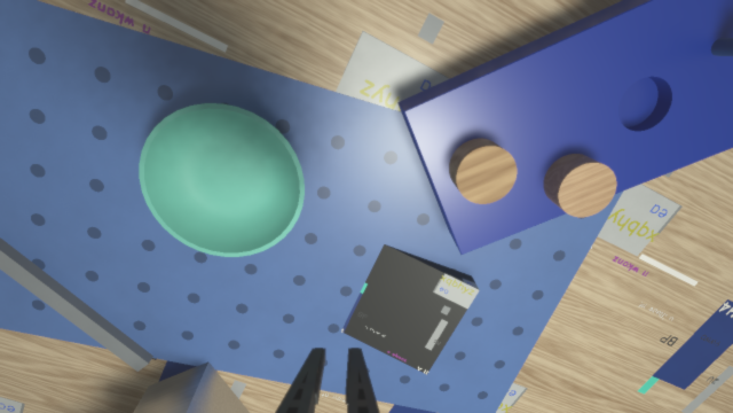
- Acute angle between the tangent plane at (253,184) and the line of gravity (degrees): 90
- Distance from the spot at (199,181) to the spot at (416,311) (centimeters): 18.3
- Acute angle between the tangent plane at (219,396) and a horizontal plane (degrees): 90
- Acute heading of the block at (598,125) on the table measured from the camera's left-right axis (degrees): 24
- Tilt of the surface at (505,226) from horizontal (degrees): 0
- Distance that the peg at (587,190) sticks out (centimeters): 1.9
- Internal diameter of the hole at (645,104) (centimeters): 3.1
